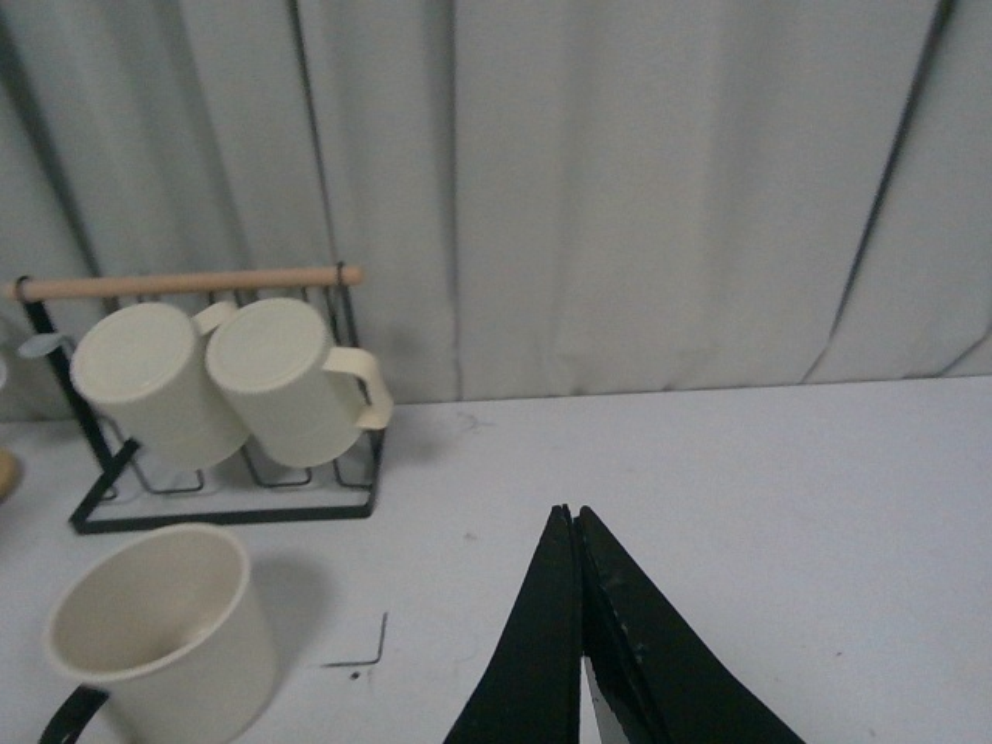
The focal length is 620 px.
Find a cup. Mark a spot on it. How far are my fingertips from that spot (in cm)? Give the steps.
Where the fingertips would meet: at (545, 518), depth ~ 10.0 cm
Cup: at (163, 667), depth ~ 26.9 cm
Forward = object depth - fingertip depth = 26.9 - 10.0 = 16.9 cm
Right of the fingertips ~ -15.5 cm
Down from the fingertips ~ 10.4 cm
Total distance = sqrt(forward**2 + right**2 + down**2) = sqrt(16.9**2 + (-15.5)**2 + 10.4**2) = 25.2 cm
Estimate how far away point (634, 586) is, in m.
0.078
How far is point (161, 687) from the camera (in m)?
0.276
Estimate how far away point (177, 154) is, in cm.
43.4
